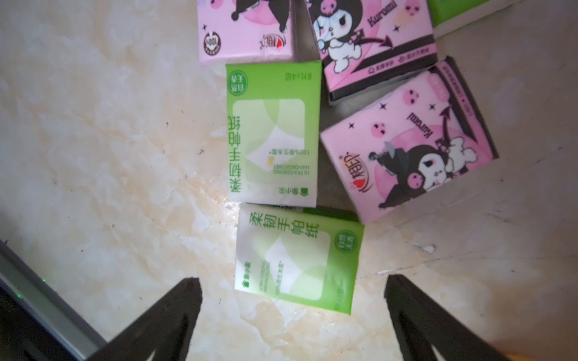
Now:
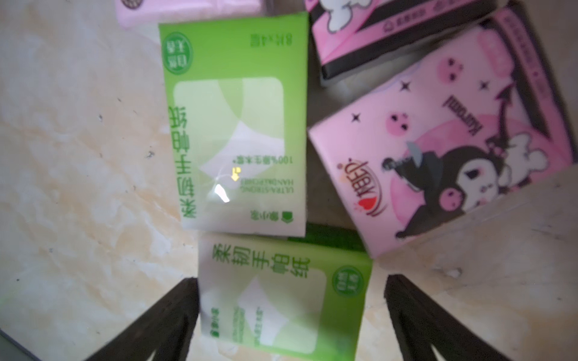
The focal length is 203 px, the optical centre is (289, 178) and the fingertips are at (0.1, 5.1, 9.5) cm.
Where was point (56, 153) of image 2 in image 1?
[129, 149]
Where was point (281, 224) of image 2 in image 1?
[300, 197]
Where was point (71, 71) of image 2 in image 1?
[150, 91]
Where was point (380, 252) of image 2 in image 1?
[369, 219]
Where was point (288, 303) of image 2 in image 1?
[302, 257]
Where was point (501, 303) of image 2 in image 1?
[468, 275]
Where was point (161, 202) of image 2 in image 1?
[205, 188]
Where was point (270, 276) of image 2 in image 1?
[290, 236]
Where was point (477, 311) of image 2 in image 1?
[450, 281]
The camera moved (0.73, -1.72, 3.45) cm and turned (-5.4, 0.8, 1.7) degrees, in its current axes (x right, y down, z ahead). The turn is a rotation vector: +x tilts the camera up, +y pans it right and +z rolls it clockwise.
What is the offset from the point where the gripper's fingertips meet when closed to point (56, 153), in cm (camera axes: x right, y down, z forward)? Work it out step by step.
Same point in image 1: (129, 149)
Lens distortion: small
Without the rotation = (129, 149) rotated by (5.4, -0.8, -1.7) degrees = (120, 134)
Disparity in x = 120 - 56 = 64 px
Pixels from centre = 120 - 289 = -169 px
Depth = (focal length * move right - pixels from centre * move ahead) / disparity = (203 * 0.73 - (-169) * 3.45) / 64 = (148.19 - (-583.05)) / 64 = 731.24 / 64 = 11.4 cm
Right of the camera ≈ -13.2 cm
Down from the camera ≈ -1.3 cm
From the fingertips = (right, down, depth) - fingertips = (-13.2, -1.3, 11.4) - (0.1, 5.1, 9.5) = (-13.3, -6.4, 1.9) cm
Is that point where the fingertips would close? no
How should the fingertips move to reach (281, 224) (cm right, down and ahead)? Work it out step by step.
Same point in image 1: (300, 197)
Lens distortion: small
Without the rotation = (300, 197) rotated by (5.4, -0.8, -1.7) degrees = (297, 178)
Disparity in y = 178 - 224 = -46 px
Pixels from centre = 178 - 178 = 0 px
Depth = (focal length * move down - pixels from centre * move ahead) / disparity = (203 * (-1.72) - 0 * 3.45) / (-46) = (-349.16 - 0) / (-46) = -349.16 / (-46) = 7.6 cm
Right of the camera = (x - centre x) * depth / focal length = (281 - 289) * 7.6 / 203 = -0.3 cm
Down from the camera = (y - centre y) * depth / focal length = (224 - 178) * 7.6 / 203 = 1.7 cm
From the fingertips = (right, down, depth) - fingertips = (-0.3, 1.7, 7.6) - (0.1, 5.1, 9.5) = (-0.4, -3.4, -1.9) cm
Is that point where the fingertips would close? no
